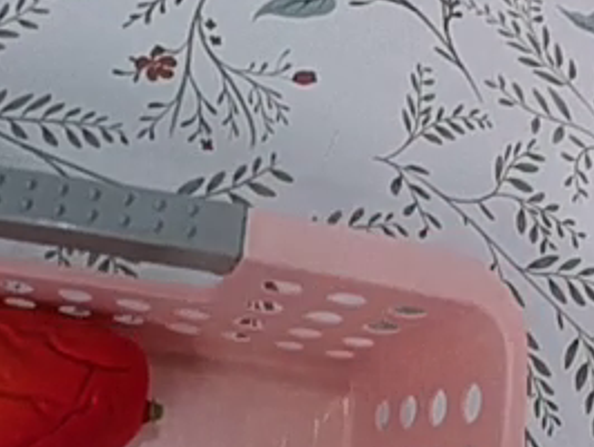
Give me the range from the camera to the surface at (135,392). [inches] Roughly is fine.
7

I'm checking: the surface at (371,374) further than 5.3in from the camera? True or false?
True.

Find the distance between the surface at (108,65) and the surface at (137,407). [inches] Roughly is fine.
5

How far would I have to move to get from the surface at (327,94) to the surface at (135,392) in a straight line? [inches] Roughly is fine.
5

